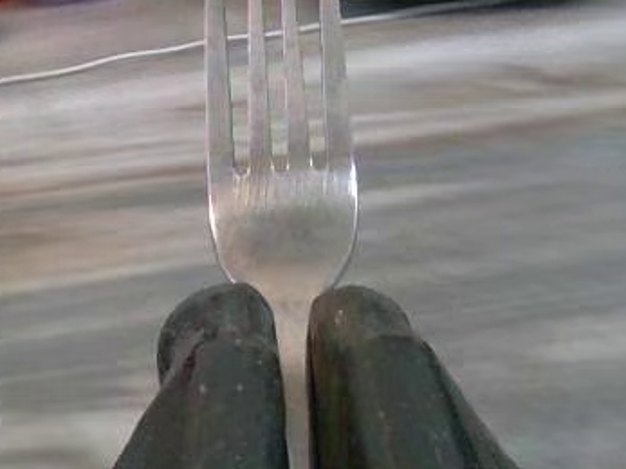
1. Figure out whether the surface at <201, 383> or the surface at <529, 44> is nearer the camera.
the surface at <201, 383>
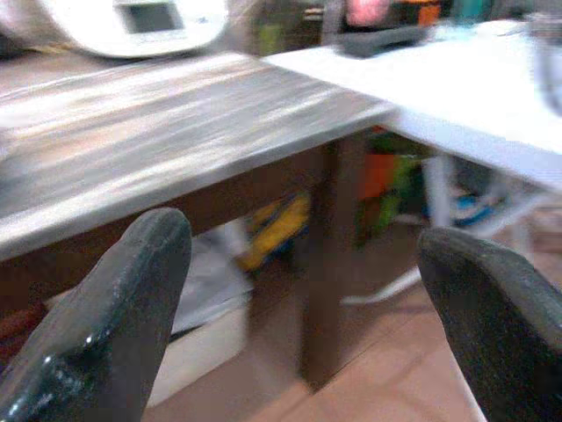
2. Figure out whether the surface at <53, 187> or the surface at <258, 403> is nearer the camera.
the surface at <53, 187>
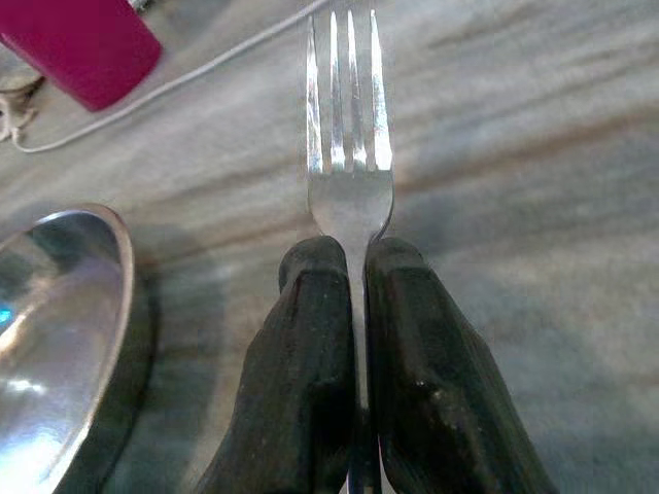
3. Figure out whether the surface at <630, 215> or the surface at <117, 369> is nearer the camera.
the surface at <630, 215>
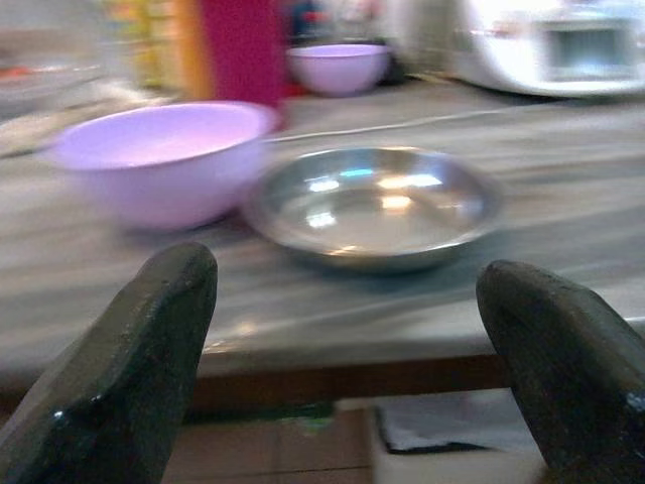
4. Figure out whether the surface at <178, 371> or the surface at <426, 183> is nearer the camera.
the surface at <178, 371>
